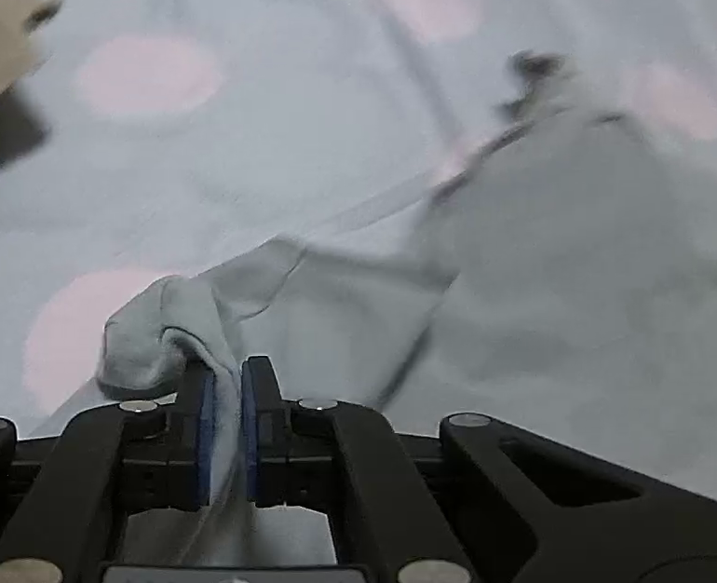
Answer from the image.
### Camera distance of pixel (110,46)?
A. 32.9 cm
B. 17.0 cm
A

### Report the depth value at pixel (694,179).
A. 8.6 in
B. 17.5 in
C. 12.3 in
C

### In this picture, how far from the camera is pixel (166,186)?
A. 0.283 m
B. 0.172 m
A

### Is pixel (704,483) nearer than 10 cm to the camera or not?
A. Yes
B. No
B

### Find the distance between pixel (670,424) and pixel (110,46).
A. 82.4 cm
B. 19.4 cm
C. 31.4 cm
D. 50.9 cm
C

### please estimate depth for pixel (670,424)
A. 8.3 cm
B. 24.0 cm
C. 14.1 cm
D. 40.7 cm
B

